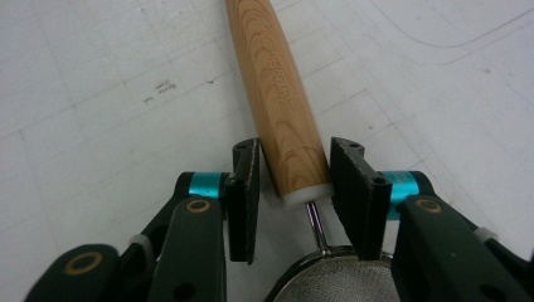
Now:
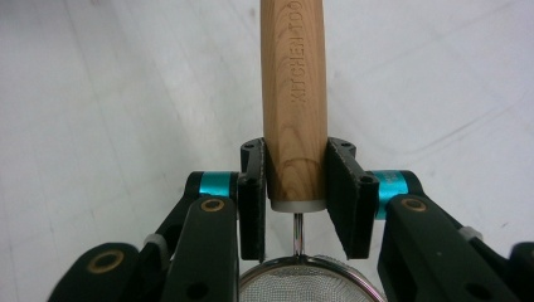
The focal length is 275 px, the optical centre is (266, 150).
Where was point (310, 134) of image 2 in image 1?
moved
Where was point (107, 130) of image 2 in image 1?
[43, 28]
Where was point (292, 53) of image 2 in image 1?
moved
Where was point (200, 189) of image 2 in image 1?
on the gripper
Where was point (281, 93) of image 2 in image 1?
moved
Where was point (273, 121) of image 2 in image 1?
moved
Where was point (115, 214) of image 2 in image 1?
[55, 134]
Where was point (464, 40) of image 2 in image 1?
out of view
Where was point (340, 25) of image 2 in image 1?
out of view
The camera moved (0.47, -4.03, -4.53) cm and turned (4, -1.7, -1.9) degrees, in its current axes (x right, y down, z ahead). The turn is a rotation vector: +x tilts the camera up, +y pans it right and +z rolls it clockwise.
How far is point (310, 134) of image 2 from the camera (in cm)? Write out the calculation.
Same point in image 1: it moved, so can't triangulate
Depth: about 9.4 cm
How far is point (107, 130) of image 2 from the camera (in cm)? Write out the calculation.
Same point in image 1: (43, 28)
Lens distortion: small
Without the rotation = (43, 28) rotated by (-4, 1.7, 1.9) degrees = (66, 46)
Parallax in y = 46 - 130 = -84 px
Pixels from centre = 46 - 150 = -104 px
Depth = (focal length * move down - pixels from centre * move ahead) / parallax = (275 * (-4.03) - (-104) * (-4.53)) / (-84) = (-1108.25 - 471.12) / (-84) = -1579.37 / (-84) = 18.8 cm
